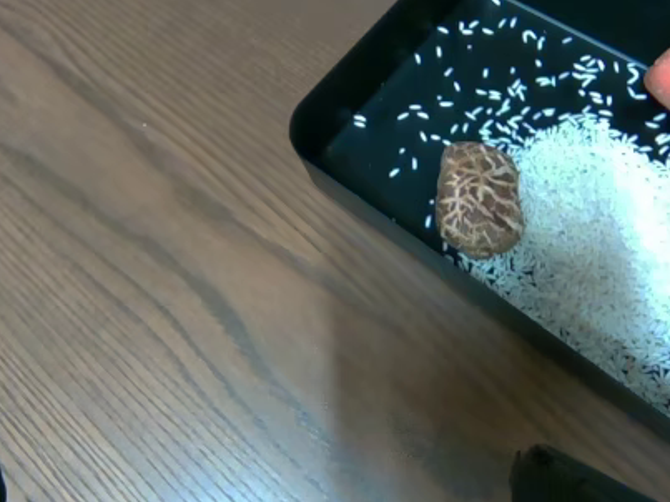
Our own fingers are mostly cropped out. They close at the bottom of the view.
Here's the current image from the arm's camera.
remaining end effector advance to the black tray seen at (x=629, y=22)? 0.249 m.
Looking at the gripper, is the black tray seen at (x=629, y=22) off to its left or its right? Right.
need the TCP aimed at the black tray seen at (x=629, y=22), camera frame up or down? Up.
